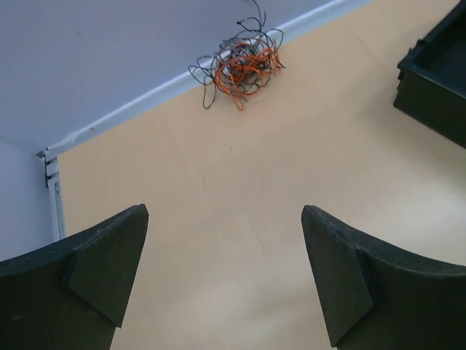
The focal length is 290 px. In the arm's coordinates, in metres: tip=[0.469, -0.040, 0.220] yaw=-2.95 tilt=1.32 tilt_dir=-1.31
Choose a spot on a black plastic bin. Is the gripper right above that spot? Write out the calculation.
Black plastic bin: at (431, 96)
Where the gripper would land: (274, 263)
Offset right in the picture ≈ 0.182 m
Offset up in the picture ≈ 0.153 m
Picture right, in the arm's axes = (cos(yaw), sin(yaw)) = (cos(-2.95), sin(-2.95)) = (-0.982, -0.190)
Picture up, in the arm's axes = (-sin(yaw), cos(yaw)) = (0.190, -0.982)
Move = offset right × picture right + offset up × picture up = 0.182 × (-0.982, -0.190) + 0.153 × (0.190, -0.982) = (-0.150, -0.185) m
New position = tip + move = (0.469, -0.040) + (-0.150, -0.185) = (0.319, -0.225) m
Distance to move = √((-0.150)² + (-0.185)²) = 0.238 m
Lined up (within 0.02 m)? 0.238 ≥ 0.02, so no
